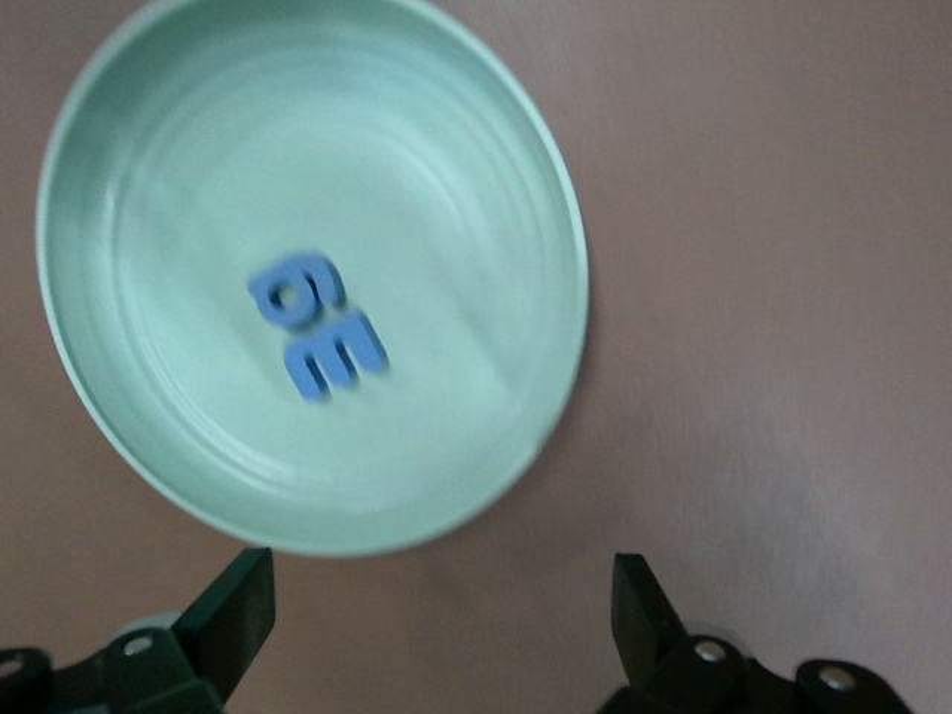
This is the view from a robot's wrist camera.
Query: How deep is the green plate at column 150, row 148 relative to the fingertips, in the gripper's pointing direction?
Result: 60mm
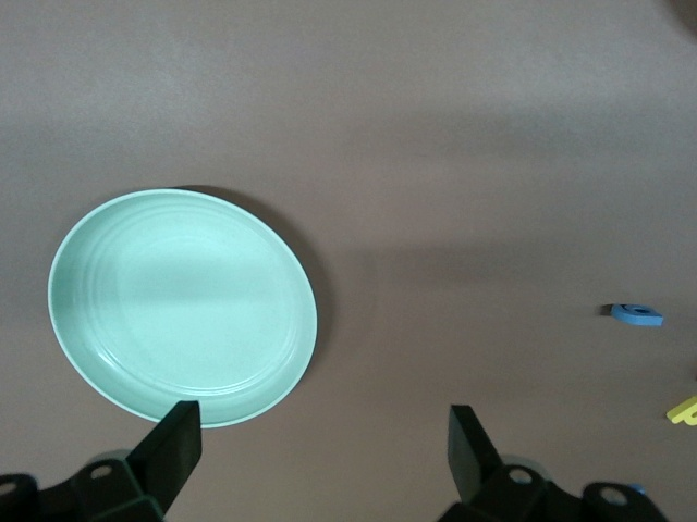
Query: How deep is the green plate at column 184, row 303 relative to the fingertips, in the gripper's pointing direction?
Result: 175mm
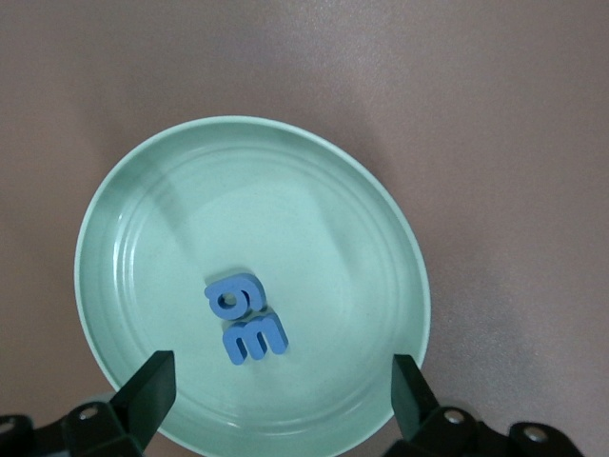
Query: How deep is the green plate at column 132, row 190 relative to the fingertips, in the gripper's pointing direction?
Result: 51mm
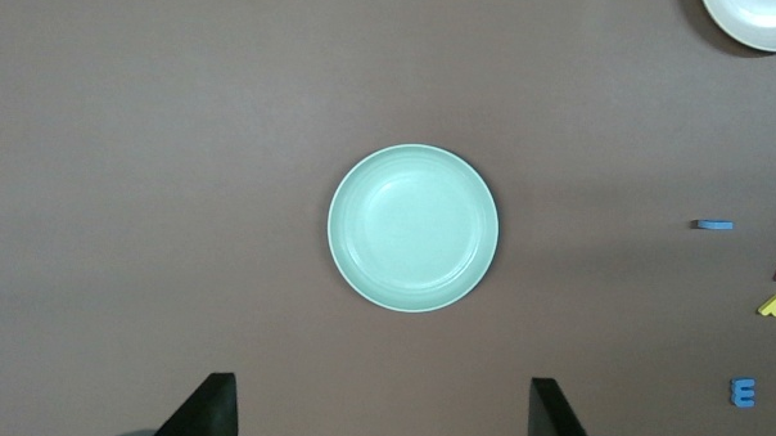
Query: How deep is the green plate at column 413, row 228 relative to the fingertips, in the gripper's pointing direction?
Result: 445mm
